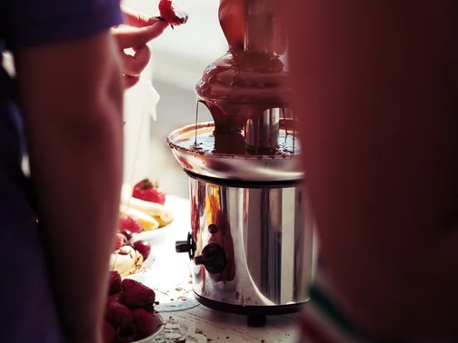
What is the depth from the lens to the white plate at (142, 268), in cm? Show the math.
Edge pixels: (122, 278), (153, 254)
True size parallel to the image plane ≈ 5.4 cm
Apparent size = √((153 − 122)² + (278 − 254)²) = 39 px
Focal length ≈ 1530 px
Distance from the camera = focal length × true size ÷ apparent size = 1530 × 5.4 ÷ 39 = 211.8 cm
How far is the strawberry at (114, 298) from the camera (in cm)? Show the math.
Edge pixels: (107, 298), (123, 298)
True size parallel to the image plane ≈ 2.0 cm
Apparent size = 123 − 107 = 16 px
Distance from the camera = focal length × true size ÷ apparent size = 1530 × 2.0 ÷ 16 = 191.2 cm
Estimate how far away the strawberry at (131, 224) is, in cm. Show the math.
Edge pixels: (118, 225), (141, 225)
True size parallel to the image plane ≈ 3.3 cm
Apparent size = 141 − 118 = 23 px
Distance from the camera = focal length × true size ÷ apparent size = 1530 × 3.3 ÷ 23 = 219.5 cm
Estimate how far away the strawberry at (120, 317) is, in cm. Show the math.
Edge pixels: (116, 300), (116, 328)
True size parallel to the image plane ≈ 3.4 cm
Apparent size = 328 − 300 = 28 px
Distance from the camera = focal length × true size ÷ apparent size = 1530 × 3.4 ÷ 28 = 185.8 cm
